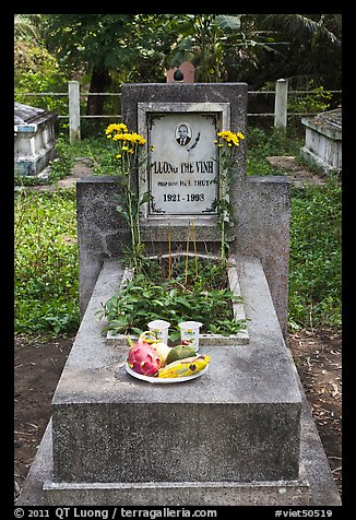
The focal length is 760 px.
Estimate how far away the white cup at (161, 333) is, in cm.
393.4
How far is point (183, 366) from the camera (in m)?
3.537
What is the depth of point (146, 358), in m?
3.574
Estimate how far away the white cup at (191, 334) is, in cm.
387.9
